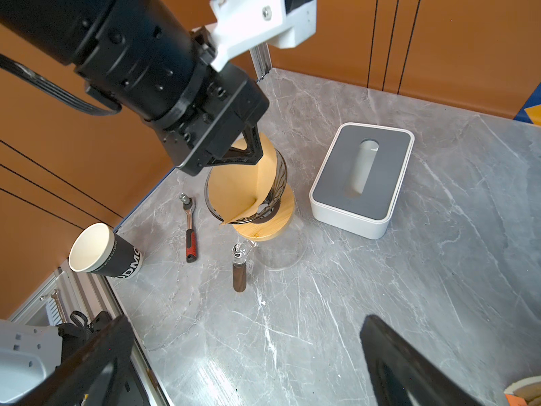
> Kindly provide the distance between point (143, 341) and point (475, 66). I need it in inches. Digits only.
30.0
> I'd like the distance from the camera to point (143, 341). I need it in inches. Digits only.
15.9
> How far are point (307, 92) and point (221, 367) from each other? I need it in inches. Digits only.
23.9
